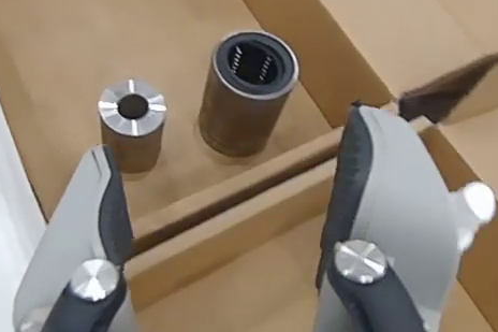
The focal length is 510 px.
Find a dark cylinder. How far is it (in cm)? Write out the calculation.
Position in the image: (228, 112)
Edges: (214, 148), (271, 34)
Apparent size = √((271 - 214)² + (148 - 34)²) = 127 px
True size ≈ 8.3 cm
Depth = focal length × true size / apparent size = 510 × 8.3 / 127 = 33.3 cm
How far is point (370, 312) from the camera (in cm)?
8.1
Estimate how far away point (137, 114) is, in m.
0.31
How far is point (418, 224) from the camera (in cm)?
9.8
